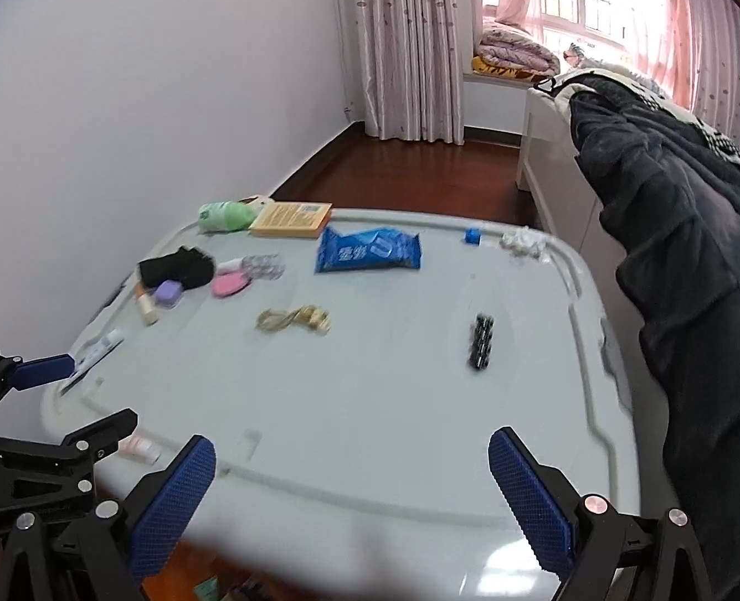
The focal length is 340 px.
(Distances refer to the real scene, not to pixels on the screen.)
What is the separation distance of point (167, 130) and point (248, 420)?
0.785 meters

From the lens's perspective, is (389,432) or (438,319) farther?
(438,319)

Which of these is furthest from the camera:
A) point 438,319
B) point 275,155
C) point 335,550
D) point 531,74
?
point 531,74

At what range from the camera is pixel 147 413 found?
0.872 ft

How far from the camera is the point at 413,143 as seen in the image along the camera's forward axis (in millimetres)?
1882

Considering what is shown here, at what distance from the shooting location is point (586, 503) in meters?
0.060

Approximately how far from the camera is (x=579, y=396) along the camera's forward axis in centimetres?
25.9

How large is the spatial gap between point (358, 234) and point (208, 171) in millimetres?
712

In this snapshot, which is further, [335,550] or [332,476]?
[332,476]

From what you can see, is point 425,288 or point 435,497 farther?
point 425,288

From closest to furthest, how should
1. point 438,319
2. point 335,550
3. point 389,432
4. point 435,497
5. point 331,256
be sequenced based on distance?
point 335,550
point 435,497
point 389,432
point 438,319
point 331,256

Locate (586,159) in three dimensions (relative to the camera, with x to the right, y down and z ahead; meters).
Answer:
(0.344, -0.235, 0.430)

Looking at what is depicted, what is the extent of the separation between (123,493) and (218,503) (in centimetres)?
10.0

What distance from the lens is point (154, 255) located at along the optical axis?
466 mm

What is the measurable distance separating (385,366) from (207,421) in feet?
0.551

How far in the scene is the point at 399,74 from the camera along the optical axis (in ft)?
5.196

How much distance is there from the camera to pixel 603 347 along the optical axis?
0.285 meters

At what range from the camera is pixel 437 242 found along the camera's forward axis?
0.431m

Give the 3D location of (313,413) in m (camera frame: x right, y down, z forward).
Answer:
(-0.046, 0.092, 0.267)

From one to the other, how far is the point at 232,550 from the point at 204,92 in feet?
3.399

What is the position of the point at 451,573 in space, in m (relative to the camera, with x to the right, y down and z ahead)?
(0.057, 0.175, 0.164)

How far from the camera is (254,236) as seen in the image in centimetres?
46.8

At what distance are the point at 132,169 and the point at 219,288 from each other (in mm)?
501
